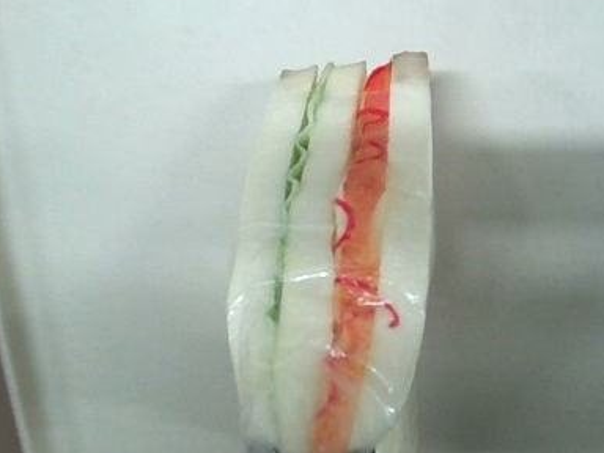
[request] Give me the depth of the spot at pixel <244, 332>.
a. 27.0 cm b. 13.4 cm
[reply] b
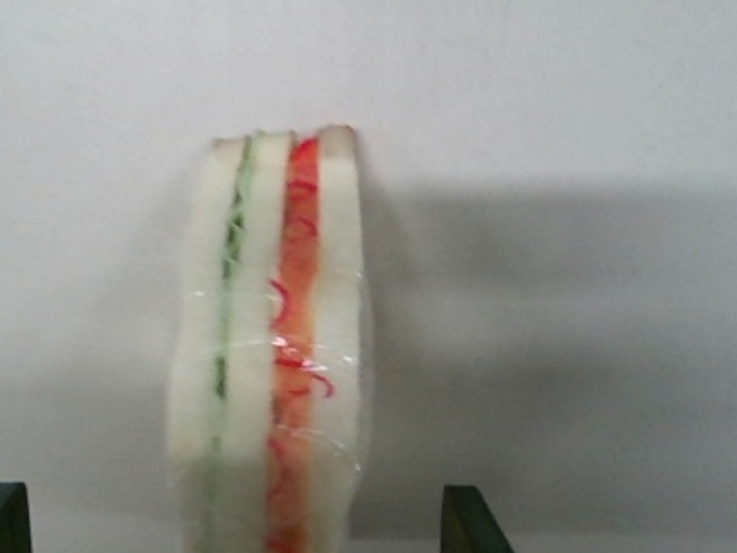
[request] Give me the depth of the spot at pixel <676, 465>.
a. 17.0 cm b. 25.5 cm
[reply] b
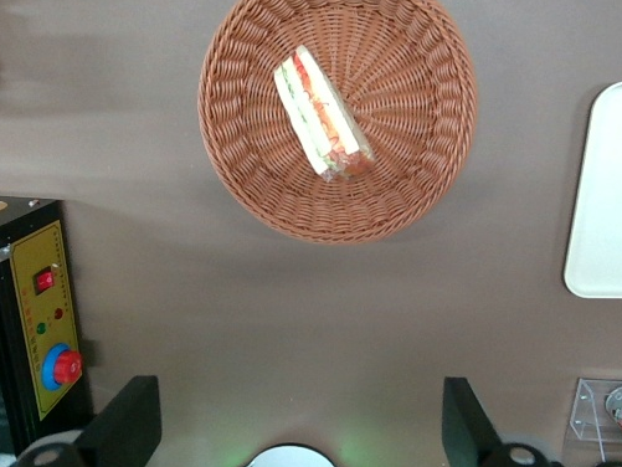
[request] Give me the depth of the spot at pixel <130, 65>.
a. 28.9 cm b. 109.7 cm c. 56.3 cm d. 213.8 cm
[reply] c
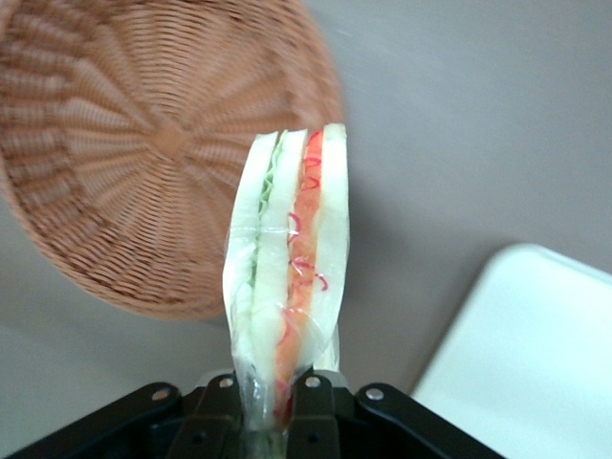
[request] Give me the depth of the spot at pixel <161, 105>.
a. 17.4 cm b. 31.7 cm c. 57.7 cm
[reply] b
